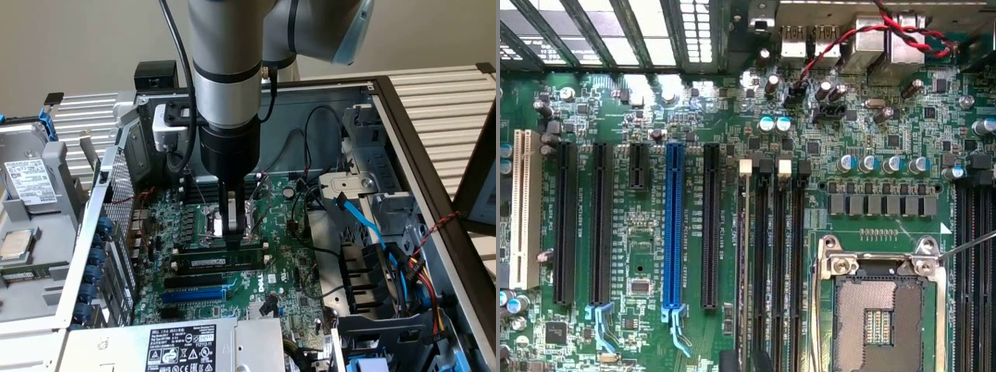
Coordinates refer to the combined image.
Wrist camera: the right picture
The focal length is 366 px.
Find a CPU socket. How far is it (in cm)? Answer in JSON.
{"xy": [878, 320], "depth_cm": 20.7}
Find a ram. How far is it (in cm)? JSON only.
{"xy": [742, 278], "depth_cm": 18.9}
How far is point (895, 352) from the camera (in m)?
0.206
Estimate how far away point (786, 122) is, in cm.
20.2
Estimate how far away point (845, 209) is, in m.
0.207
